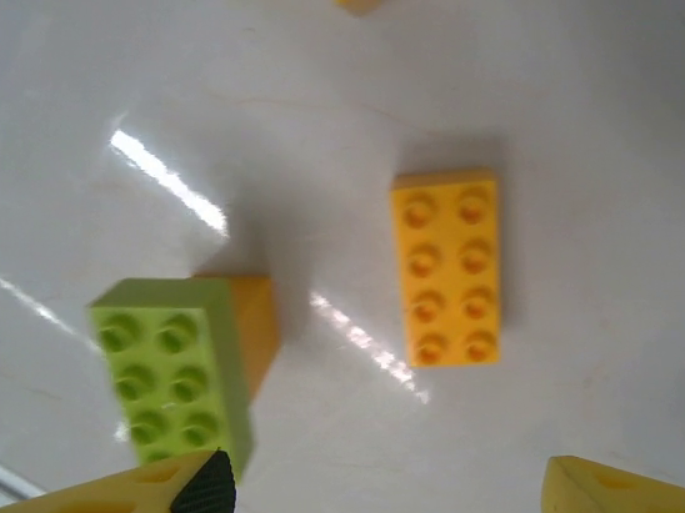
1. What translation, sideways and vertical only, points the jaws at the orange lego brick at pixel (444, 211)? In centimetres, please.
right 1.8; up 3.0
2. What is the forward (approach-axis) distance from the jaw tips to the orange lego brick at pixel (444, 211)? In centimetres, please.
7.5
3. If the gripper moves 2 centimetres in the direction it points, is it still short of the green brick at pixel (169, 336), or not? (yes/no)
Yes.
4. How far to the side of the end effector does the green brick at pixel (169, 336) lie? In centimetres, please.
left 5.7
